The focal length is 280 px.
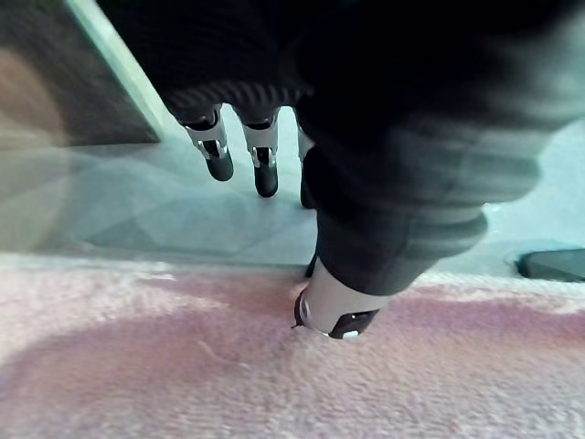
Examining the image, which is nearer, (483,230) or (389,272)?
(483,230)

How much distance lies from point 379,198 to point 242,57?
0.069 metres

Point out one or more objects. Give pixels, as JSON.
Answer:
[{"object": "pink cloth", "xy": [183, 365]}]

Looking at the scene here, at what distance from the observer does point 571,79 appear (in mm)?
44

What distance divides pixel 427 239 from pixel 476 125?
0.029 metres

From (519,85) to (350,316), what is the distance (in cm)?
8.3

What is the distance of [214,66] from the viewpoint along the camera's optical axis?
0.299 feet

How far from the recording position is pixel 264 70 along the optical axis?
0.084 m

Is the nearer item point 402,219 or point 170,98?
point 402,219

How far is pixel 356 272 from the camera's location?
0.092 metres

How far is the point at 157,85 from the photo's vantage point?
0.345 ft

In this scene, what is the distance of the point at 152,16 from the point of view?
0.081 m

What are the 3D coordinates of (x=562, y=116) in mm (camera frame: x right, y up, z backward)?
(43, 18, -45)

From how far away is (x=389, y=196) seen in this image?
4.2cm

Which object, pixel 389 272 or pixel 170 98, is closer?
pixel 389 272

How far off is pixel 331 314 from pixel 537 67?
0.089 m

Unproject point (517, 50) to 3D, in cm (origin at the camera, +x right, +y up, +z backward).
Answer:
(3.2, 2.7, -4.1)

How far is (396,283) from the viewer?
0.089 metres
